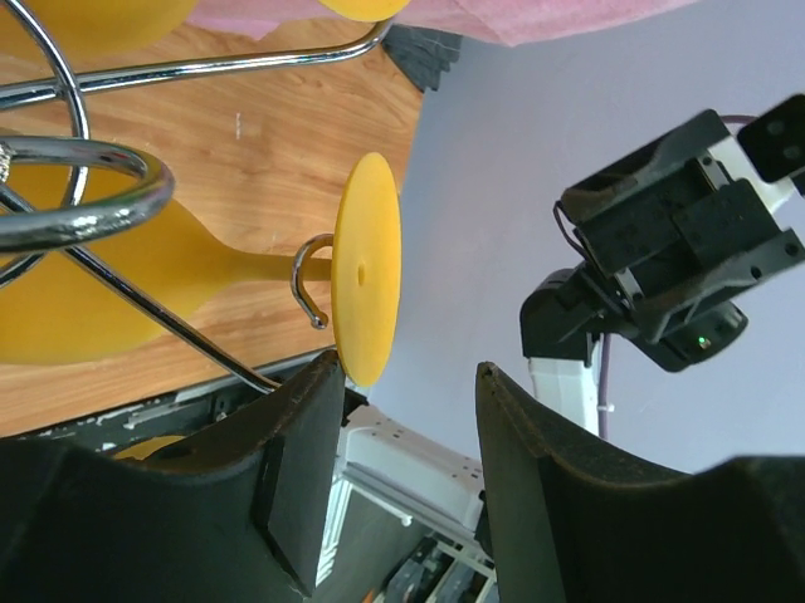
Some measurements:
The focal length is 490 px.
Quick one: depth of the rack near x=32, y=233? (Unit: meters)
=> About 0.047 meters
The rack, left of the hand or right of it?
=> Left
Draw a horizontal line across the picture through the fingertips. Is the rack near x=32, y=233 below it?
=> No
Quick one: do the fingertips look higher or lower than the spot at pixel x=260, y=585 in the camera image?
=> Higher
